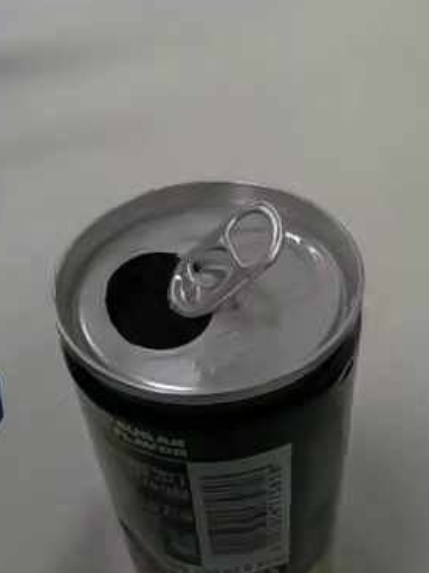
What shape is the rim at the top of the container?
Round, like a ring
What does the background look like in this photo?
It is a plain, pale grey surface with almost nothing else on it.
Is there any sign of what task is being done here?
No clear task is visible, just a close view of an opened drink can.
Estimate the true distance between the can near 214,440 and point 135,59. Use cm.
38.9
